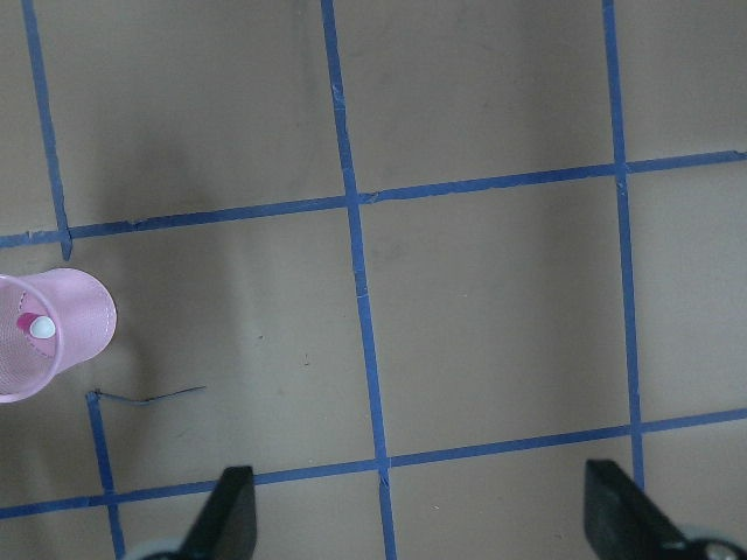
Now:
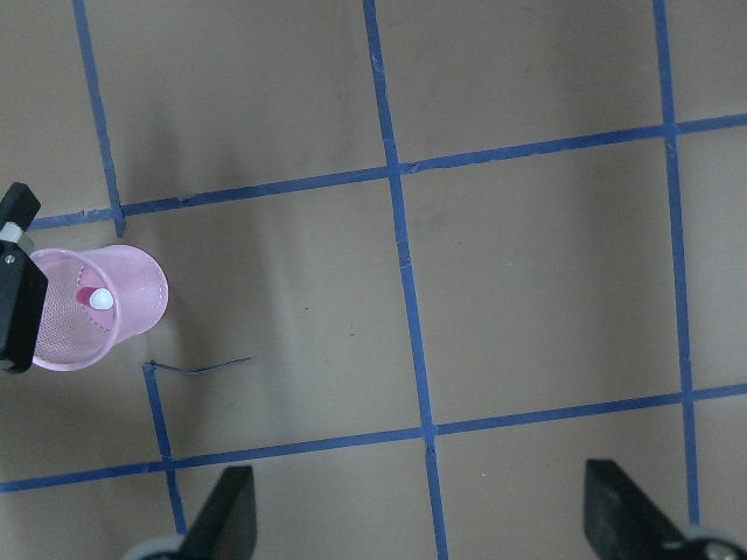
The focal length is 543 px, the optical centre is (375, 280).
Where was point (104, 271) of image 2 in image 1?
[47, 297]
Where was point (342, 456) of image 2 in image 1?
[294, 489]
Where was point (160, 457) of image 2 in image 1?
[102, 491]
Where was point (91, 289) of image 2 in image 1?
[32, 316]
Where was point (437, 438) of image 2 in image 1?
[390, 470]
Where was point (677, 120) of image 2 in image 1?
[628, 160]
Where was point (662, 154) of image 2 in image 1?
[613, 192]
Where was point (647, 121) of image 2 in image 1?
[598, 160]
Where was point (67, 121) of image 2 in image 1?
[14, 139]
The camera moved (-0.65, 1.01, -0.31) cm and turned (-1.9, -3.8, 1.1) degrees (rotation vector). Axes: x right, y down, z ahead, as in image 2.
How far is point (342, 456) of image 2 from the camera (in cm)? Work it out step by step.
In image 1: (294, 489)
Lens distortion: small
Without the rotation = (294, 489) rotated by (1.9, 3.8, -1.1) degrees = (335, 468)
Shift in y = 468 - 456 = 12 px
Pixels from centre = 468 - 280 = 188 px
Depth = (focal length * move down - pixels from centre * move ahead) / shift = (543 * 1.01 - 188 * (-0.31)) / 12 = (548.43 - (-58.28)) / 12 = 606.71 / 12 = 50.6 cm
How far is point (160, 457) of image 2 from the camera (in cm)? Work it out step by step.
In image 1: (102, 491)
Lens distortion: small
Without the rotation = (102, 491) rotated by (1.9, 3.8, -1.1) degrees = (152, 469)
Shift in y = 469 - 457 = 12 px
Pixels from centre = 469 - 280 = 189 px
Depth = (focal length * move down - pixels from centre * move ahead) / shift = (543 * 1.01 - 189 * (-0.31)) / 12 = (548.43 - (-58.59)) / 12 = 607.02 / 12 = 50.6 cm
